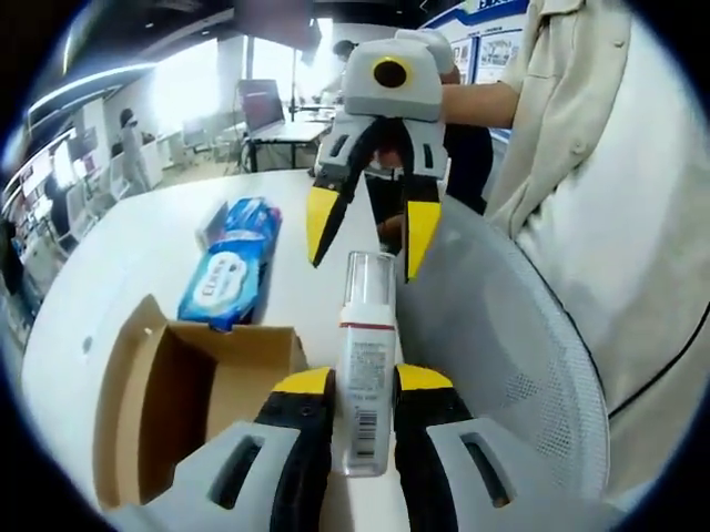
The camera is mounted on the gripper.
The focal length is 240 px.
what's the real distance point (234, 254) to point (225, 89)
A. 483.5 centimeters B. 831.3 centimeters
A
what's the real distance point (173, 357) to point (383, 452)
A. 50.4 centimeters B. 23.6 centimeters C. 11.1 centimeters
B
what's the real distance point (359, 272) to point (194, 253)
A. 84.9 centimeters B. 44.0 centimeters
B
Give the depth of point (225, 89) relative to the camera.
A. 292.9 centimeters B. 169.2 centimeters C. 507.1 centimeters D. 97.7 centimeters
A
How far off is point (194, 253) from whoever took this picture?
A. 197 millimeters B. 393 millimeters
B
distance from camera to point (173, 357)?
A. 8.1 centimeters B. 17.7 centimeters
B
